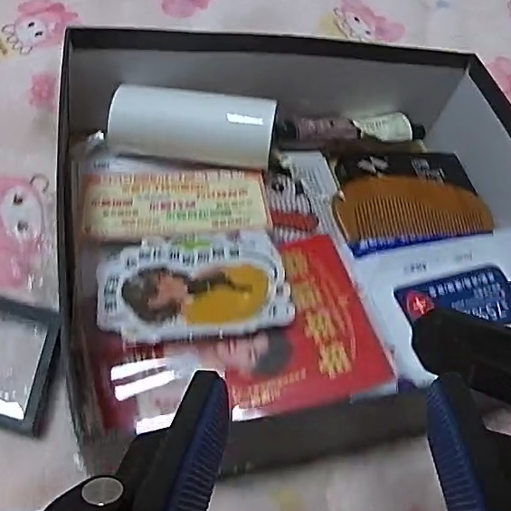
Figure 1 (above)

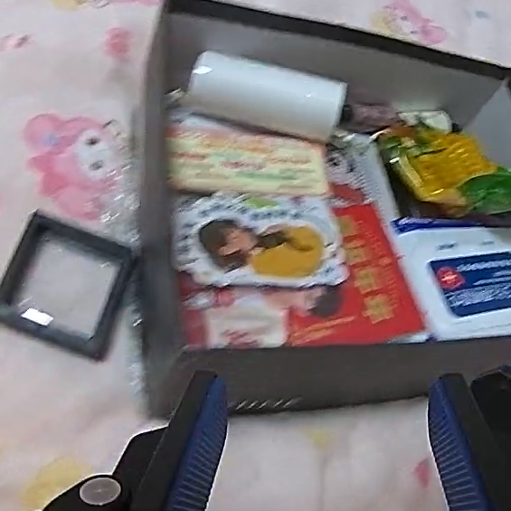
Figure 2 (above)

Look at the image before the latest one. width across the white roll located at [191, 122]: 4 centimeters
